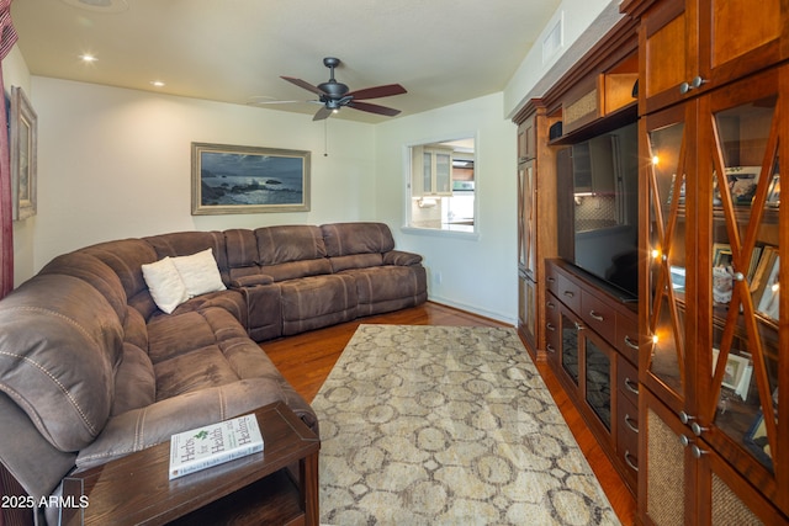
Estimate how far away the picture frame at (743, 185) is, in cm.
103.9
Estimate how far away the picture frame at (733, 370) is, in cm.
107.3
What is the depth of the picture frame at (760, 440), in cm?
99.0
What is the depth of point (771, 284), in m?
0.952
